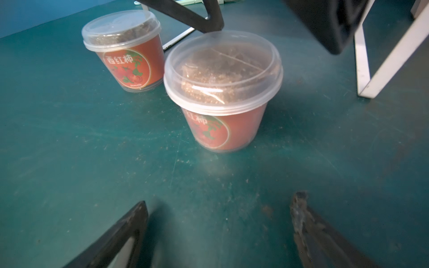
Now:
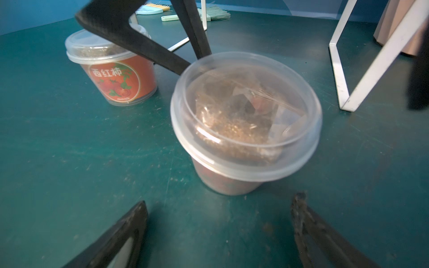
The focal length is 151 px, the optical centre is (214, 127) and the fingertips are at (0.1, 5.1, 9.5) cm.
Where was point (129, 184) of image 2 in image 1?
[140, 163]
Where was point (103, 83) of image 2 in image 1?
[117, 70]
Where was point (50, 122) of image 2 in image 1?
[73, 107]
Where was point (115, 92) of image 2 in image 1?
[128, 78]
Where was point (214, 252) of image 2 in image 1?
[214, 228]
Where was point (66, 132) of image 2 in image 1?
[87, 116]
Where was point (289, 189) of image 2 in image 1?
[292, 175]
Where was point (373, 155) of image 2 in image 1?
[391, 145]
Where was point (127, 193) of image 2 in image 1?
[138, 171]
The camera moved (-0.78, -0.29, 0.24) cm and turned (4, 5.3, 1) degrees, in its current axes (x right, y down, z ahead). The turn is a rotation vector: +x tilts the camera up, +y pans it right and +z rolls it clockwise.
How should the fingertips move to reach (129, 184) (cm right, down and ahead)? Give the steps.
Same point in image 1: (140, 163)
Lens distortion: small
Corrected for the turn = (140, 163) rotated by (-4, -5.3, -1) degrees = (121, 178)
Shift in x = 121 - 129 = -8 px, too small to triangulate
Depth: about 12.0 cm
Right of the camera: about -6.8 cm
Down from the camera: about 4.3 cm
Offset = (right, down, depth) - fingertips = (-6.8, 4.3, 12.0) - (0.1, 5.1, 9.5) = (-6.9, -0.8, 2.5) cm
Would closing now pinch that exact spot? no
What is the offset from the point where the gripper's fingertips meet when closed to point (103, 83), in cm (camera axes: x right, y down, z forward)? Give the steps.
Same point in image 1: (117, 70)
Lens distortion: small
Corrected for the turn = (117, 70) rotated by (-4, -5.3, -1) degrees = (98, 80)
Shift in x = 98 - 103 = -5 px, too small to triangulate
Depth: about 16.0 cm
Right of the camera: about -11.8 cm
Down from the camera: about -4.3 cm
Offset = (right, down, depth) - fingertips = (-11.8, -4.3, 16.0) - (0.1, 5.1, 9.5) = (-11.9, -9.4, 6.5) cm
Would closing now pinch that exact spot? no
